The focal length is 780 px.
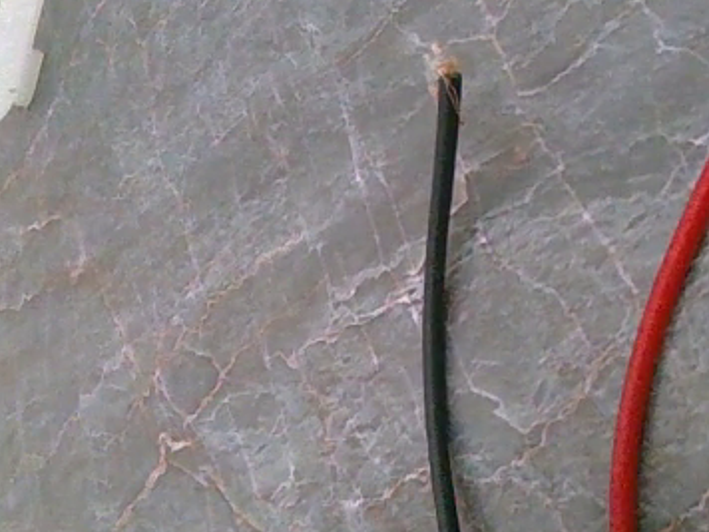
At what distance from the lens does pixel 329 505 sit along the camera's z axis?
0.471ft

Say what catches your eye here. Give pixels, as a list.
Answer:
- black cable (437, 375)

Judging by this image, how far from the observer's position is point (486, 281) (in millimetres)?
119

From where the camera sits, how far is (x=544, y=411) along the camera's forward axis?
4.31 inches

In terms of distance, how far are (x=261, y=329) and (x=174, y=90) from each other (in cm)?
6.8

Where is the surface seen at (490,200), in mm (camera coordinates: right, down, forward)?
(21, -10, 120)

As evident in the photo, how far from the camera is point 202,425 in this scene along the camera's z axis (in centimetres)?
17.8

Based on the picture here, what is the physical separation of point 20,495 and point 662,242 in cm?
22.2

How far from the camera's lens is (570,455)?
0.11 meters

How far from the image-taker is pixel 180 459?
0.604 feet

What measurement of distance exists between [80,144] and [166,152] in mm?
49

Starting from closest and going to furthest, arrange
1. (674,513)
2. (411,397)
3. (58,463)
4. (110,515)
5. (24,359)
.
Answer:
1. (674,513)
2. (411,397)
3. (110,515)
4. (58,463)
5. (24,359)

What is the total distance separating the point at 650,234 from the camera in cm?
9.9

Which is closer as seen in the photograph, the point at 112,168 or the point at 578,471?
the point at 578,471

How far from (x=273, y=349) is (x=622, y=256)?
8.0 cm

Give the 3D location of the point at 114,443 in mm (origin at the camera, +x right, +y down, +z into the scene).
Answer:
(-60, 45, 208)

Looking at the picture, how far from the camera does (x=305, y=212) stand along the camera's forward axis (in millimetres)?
154

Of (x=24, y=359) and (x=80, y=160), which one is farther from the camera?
(x=24, y=359)
